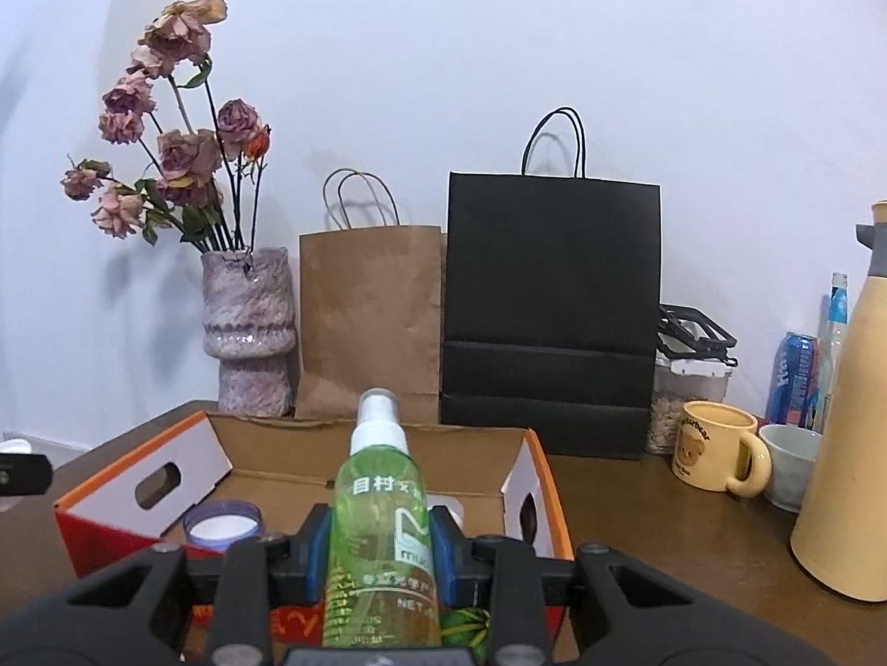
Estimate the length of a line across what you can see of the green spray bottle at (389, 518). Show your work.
Actual size ≈ 2.7 cm
Edges: (332, 518), (428, 518)
Size in the image = 428 - 332 = 96 px
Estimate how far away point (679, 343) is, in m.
0.51
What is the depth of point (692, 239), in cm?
55.3
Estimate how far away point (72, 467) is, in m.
0.51
